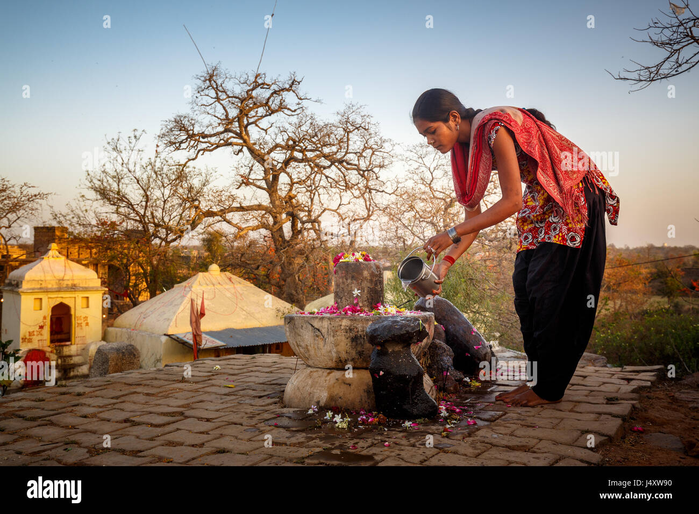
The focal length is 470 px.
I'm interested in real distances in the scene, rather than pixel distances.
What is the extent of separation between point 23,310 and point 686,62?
17984 mm

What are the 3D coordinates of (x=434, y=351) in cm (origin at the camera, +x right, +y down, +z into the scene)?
(83, 91, 454)

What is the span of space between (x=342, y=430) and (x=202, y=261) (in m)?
21.7

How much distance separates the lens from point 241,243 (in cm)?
1878

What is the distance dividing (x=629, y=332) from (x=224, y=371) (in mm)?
6474

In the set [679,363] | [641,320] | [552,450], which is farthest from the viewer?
[641,320]

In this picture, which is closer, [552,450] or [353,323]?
[552,450]

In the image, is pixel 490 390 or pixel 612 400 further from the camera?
pixel 490 390

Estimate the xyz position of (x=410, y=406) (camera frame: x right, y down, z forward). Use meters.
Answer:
(0.44, 1.07, 3.35)

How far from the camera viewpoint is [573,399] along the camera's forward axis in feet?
12.3

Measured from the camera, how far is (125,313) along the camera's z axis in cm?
1633

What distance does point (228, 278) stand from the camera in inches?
653

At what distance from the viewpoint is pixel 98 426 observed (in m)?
3.40

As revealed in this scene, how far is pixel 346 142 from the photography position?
61.3ft

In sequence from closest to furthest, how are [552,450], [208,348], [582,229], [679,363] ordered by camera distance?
[552,450], [582,229], [679,363], [208,348]

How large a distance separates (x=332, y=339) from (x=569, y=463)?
1868 millimetres

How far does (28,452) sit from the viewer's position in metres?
2.81

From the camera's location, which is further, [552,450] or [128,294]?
[128,294]

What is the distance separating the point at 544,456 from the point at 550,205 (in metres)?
1.70

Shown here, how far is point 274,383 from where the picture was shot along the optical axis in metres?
4.96

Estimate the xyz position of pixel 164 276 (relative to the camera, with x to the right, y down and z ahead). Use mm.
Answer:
(-8531, 904, 21609)

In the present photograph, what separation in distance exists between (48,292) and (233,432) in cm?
1560

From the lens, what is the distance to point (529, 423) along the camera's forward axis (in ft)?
10.4
